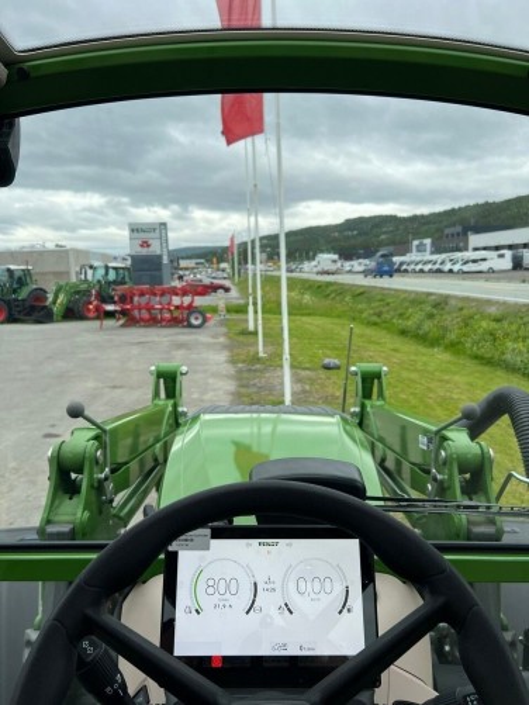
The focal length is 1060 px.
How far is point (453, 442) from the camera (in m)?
3.853
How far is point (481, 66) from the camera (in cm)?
325.1
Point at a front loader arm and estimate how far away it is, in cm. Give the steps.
Position in the image: (113, 465)
Opposite edges: (44, 538), (186, 369)
Size in pixels = sqrt((186 - 44)^2 + (538 - 369)^2) = 221 px
Real size: about 85.1 cm
Depth = focal length * real size / size in pixels = 1060 * 85.1 / 221 = 408.2 cm
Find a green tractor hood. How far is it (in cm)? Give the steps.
Position in the image: (258, 443)
Opposite edges: (170, 455), (362, 435)
Size in pixels = sqrt((362 - 170)^2 + (455 - 435)^2) = 193 px
Real size: about 73.7 cm
Depth = focal length * real size / size in pixels = 1060 * 73.7 / 193 = 404.8 cm
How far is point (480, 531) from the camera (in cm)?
342.2
